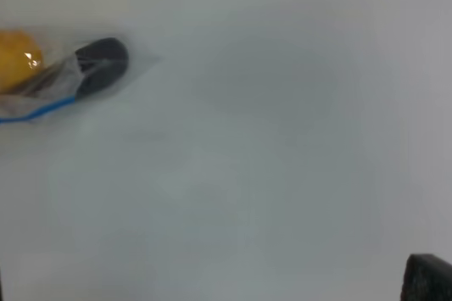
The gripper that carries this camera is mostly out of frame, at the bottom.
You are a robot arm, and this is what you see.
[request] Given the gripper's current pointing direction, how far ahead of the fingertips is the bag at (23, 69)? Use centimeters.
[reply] 40 cm
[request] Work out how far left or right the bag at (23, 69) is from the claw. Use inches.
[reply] 6 in left
